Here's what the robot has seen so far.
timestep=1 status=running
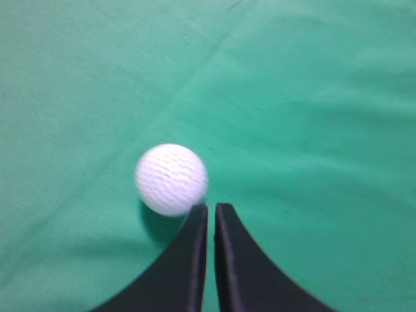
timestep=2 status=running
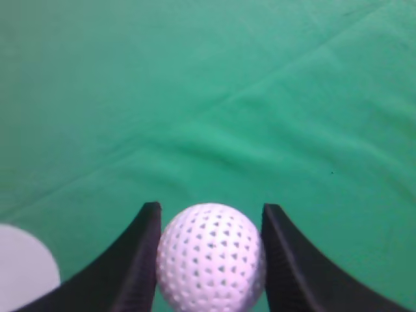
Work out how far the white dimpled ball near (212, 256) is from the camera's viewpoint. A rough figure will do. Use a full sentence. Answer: Along the camera's viewing axis, the white dimpled ball near (212, 256) is 97 millimeters out.
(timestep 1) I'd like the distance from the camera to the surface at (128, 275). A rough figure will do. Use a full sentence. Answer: Looking through the camera, the surface at (128, 275) is about 201 millimeters away.
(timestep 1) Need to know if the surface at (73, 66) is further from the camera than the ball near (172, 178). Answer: yes
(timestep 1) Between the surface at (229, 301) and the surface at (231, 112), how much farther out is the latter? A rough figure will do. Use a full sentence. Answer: The surface at (231, 112) sits deeper in the scene than the surface at (229, 301), by 146 millimeters.
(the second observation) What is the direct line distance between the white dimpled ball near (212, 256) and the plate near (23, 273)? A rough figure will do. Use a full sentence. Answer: The white dimpled ball near (212, 256) and the plate near (23, 273) sit about 253 millimeters from each other.
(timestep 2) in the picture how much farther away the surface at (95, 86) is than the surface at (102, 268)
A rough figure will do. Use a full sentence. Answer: Along the viewing axis, the surface at (95, 86) lies beyond the surface at (102, 268) by 193 millimeters.
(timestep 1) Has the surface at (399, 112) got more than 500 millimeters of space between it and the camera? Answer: no
